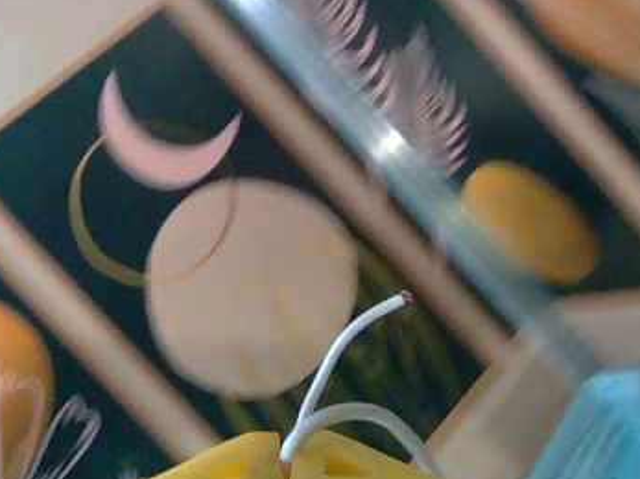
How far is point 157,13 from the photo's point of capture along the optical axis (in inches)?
33.75

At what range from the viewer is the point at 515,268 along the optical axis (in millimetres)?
948

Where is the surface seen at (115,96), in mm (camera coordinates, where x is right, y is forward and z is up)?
(-238, 826, 166)

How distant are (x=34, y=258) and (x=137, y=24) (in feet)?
0.992

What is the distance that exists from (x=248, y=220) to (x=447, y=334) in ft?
0.959

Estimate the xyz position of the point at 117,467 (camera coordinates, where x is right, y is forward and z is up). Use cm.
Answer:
(-21.8, 77.7, -24.3)

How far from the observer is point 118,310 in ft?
2.622

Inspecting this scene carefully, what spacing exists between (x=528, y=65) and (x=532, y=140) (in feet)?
0.321

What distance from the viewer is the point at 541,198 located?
82.2 cm

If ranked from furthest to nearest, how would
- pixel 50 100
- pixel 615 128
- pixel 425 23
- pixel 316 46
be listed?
1. pixel 316 46
2. pixel 50 100
3. pixel 425 23
4. pixel 615 128

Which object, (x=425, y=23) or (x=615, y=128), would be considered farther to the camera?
(x=425, y=23)

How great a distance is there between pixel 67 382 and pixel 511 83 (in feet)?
1.817

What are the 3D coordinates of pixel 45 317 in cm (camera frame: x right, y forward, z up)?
(-29.6, 76.8, -8.4)

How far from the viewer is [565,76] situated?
2.210 ft

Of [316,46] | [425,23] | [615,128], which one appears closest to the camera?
[615,128]

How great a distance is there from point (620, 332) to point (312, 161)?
42.3 cm

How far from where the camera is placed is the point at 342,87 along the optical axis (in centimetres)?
90.7

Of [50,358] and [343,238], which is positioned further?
[343,238]

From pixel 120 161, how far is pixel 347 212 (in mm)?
284

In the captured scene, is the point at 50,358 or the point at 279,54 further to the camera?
the point at 279,54

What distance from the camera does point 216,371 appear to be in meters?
0.830

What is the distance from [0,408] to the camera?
741mm

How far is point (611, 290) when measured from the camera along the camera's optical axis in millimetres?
856
